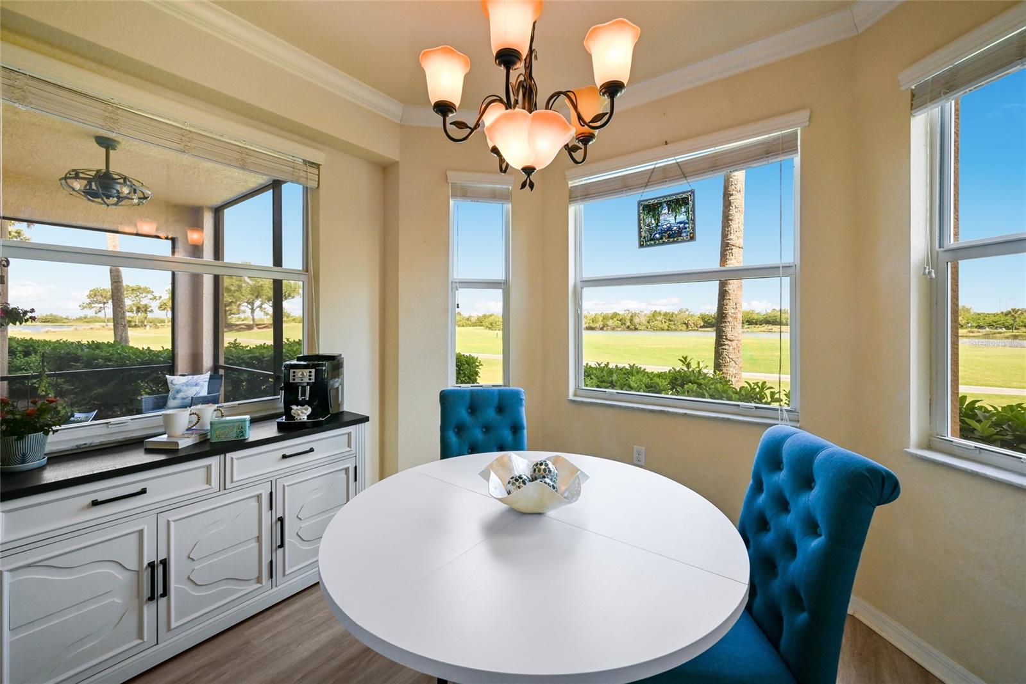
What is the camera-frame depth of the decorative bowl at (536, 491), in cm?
127.0
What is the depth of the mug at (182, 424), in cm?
181.0
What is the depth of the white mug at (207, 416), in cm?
190.5
